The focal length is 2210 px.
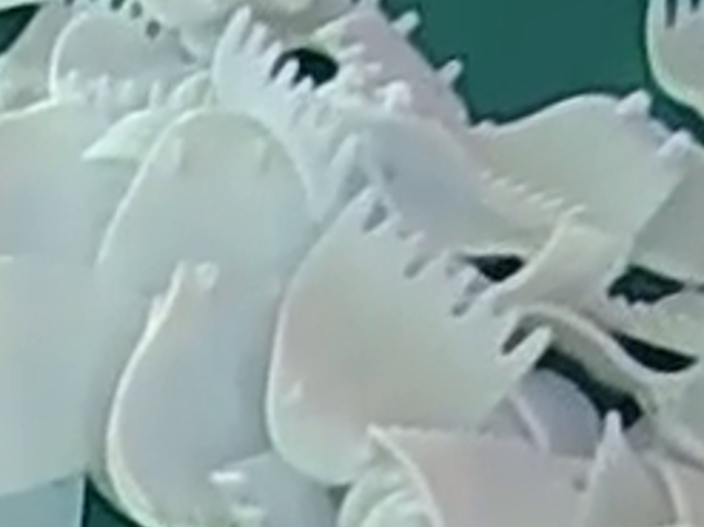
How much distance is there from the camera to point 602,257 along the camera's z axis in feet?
1.307

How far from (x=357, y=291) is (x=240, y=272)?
0.066 feet

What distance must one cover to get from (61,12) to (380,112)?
0.111 meters

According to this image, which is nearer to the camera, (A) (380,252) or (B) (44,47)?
(A) (380,252)

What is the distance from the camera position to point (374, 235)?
379 mm

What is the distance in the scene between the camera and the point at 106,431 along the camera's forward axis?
0.363m

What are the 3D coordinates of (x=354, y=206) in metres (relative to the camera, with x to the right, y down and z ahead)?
(0.000, -0.010, 0.380)

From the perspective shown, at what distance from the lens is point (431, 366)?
371 mm

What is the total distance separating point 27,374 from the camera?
0.356 metres

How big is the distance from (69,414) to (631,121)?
0.152 metres

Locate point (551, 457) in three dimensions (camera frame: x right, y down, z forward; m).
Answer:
(0.033, 0.032, 0.370)

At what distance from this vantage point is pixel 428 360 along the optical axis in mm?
372

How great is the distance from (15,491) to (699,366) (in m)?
0.125

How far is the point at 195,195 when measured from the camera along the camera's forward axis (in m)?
0.370

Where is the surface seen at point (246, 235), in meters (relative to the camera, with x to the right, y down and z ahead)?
(-0.018, -0.005, 0.372)

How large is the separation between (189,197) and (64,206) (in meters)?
0.024

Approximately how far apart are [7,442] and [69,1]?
0.147m

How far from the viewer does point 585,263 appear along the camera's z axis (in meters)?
0.393

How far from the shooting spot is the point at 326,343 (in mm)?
370
